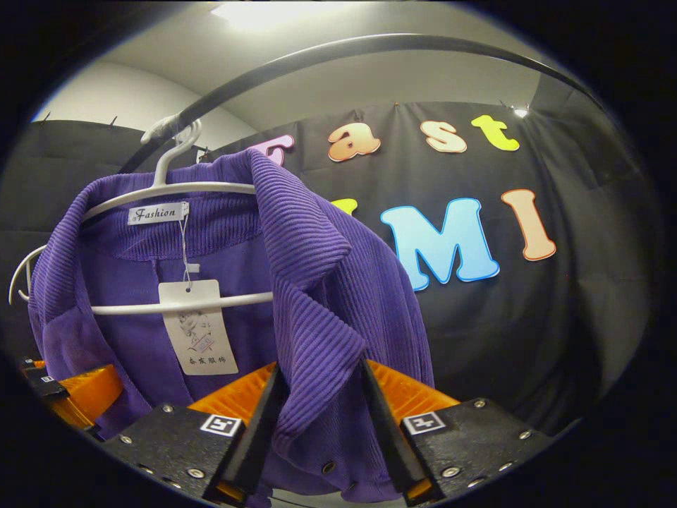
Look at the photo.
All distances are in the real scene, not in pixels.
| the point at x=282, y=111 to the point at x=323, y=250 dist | 2767 mm |
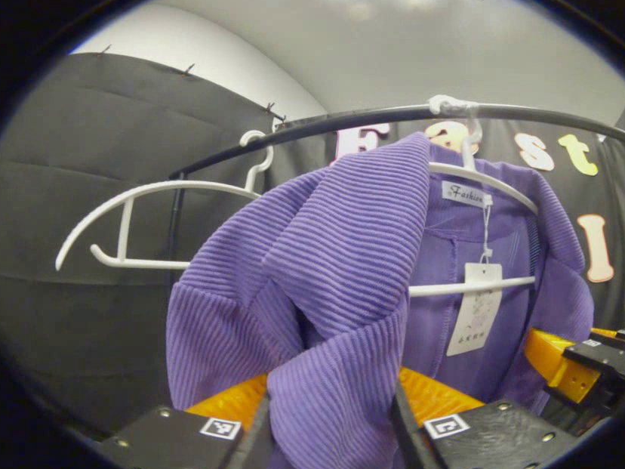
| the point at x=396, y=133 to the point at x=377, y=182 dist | 1060 mm |
